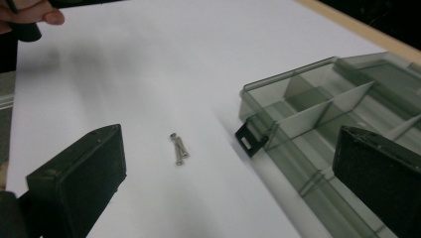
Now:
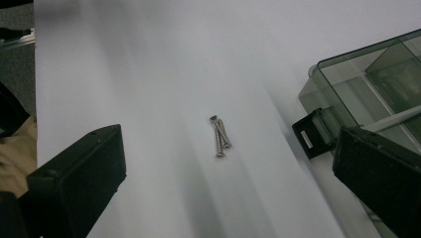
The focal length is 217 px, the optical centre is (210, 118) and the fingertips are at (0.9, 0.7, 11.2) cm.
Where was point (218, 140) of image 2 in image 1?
[178, 152]
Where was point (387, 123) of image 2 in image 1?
[297, 122]
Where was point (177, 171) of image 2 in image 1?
[142, 178]
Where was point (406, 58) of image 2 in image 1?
[309, 87]
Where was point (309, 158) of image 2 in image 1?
[250, 157]
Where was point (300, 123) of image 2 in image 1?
[239, 131]
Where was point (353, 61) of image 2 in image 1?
[271, 87]
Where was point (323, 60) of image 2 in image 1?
[247, 85]
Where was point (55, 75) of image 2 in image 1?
[31, 114]
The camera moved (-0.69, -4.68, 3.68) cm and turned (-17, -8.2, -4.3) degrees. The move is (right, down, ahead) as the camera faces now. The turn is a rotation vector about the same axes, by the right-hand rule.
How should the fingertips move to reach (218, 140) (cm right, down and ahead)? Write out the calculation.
Same point in image 1: (178, 152)
Lens distortion: small
Without the rotation = (178, 152) rotated by (17, 8.2, 4.3) degrees = (209, 86)
Shift in y = 86 - 140 = -54 px
Pixels from centre = 86 - 118 = -32 px
Depth = (focal length × move down - pixels from centre × move ahead) / shift = (217 × (-4.68) - (-32) × 3.68) / (-54) = (-1015.56 - (-117.76)) / (-54) = -897.8 / (-54) = 16.6 cm
Right of the camera = (x - centre x) × depth / focal length = (218 - 210) × 16.6 / 217 = 0.6 cm
Down from the camera = (y - centre y) × depth / focal length = (140 - 118) × 16.6 / 217 = 1.7 cm
From the fingertips = (right, down, depth) - fingertips = (0.6, 1.7, 16.6) - (0.9, 0.7, 11.2) = (-0.3, 1.0, 5.4) cm
Between the fingers? no
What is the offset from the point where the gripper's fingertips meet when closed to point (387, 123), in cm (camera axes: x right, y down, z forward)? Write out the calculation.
Same point in image 1: (297, 122)
Lens distortion: small
Without the rotation = (297, 122) rotated by (17, 8.2, 4.3) degrees = (342, 62)
Shift in y = 62 - 123 = -61 px
Pixels from centre = 62 - 118 = -56 px
Depth = (focal length × move down - pixels from centre × move ahead) / shift = (217 × (-4.68) - (-56) × 3.68) / (-61) = (-1015.56 - (-206.08)) / (-61) = -809.48 / (-61) = 13.3 cm
Right of the camera ≈ 11.0 cm
Down from the camera ≈ 0.3 cm
From the fingertips = (right, down, depth) - fingertips = (11.0, 0.3, 13.3) - (0.9, 0.7, 11.2) = (10.1, -0.4, 2.1) cm
Between the fingers? no
